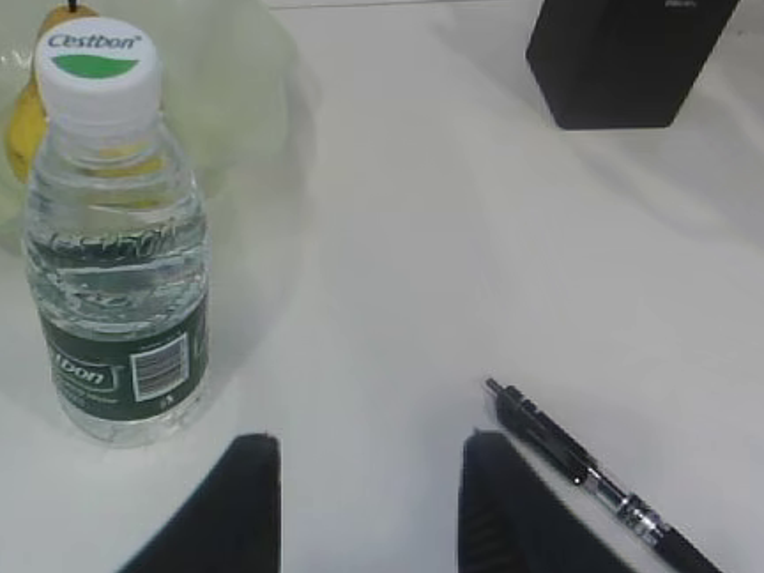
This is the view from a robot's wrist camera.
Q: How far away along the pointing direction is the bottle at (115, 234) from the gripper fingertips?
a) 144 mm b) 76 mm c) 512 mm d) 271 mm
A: a
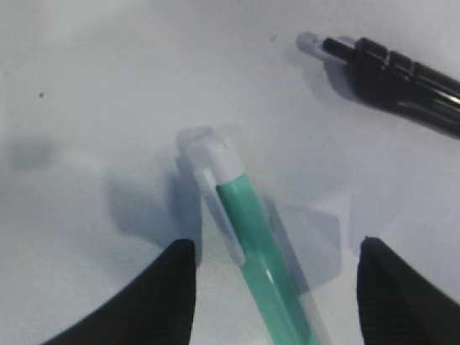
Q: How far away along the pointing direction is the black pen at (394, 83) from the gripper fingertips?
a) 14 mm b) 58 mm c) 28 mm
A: a
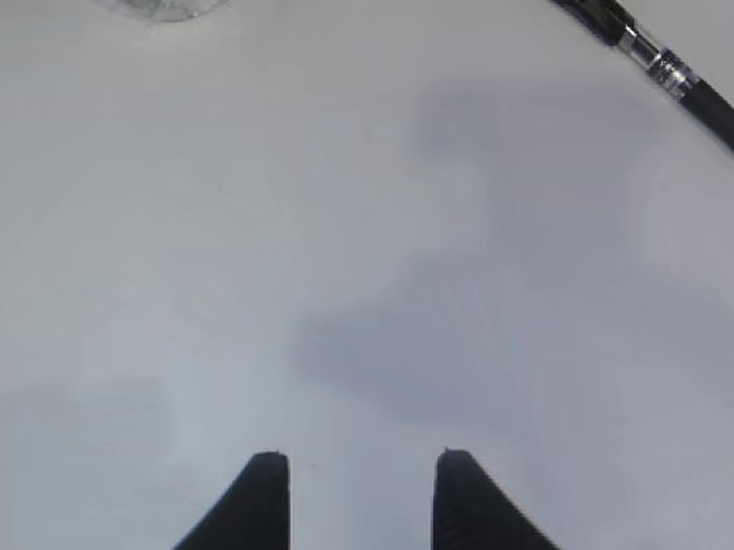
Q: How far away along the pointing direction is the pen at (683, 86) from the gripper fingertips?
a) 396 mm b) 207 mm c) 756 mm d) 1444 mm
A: b
